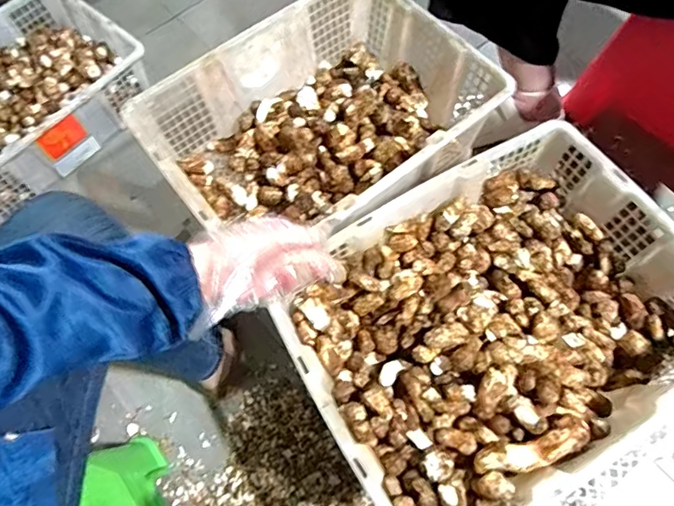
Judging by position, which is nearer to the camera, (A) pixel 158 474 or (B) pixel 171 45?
(A) pixel 158 474

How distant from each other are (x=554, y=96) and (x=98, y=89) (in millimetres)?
910

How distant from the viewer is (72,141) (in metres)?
1.000

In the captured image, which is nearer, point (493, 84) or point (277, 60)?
point (493, 84)

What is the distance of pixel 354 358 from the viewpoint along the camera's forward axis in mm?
632

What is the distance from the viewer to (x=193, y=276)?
41.0 cm

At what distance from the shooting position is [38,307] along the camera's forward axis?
1.126 feet

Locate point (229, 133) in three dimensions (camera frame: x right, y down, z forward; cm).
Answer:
(-19.2, -21.3, 87.1)

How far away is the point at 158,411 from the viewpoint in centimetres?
86.3

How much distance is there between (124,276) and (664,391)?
563 mm

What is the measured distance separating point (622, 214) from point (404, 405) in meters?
0.388

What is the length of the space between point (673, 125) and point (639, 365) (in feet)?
1.787

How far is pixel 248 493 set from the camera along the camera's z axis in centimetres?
79.2

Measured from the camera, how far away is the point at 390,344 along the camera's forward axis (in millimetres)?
647

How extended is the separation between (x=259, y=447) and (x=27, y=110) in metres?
0.788

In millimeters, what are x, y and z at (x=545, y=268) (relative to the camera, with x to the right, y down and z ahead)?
(287, 20, 695)

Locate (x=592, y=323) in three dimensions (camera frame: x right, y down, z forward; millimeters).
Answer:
(342, 94, 682)

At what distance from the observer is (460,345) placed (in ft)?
2.001

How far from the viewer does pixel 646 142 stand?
1.026m

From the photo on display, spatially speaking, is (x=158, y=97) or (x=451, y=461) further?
(x=158, y=97)

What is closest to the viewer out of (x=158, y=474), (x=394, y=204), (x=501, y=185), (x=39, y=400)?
(x=39, y=400)

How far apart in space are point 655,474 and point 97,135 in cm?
122.3

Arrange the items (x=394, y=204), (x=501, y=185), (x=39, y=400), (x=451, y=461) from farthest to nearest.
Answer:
(x=501, y=185), (x=394, y=204), (x=451, y=461), (x=39, y=400)
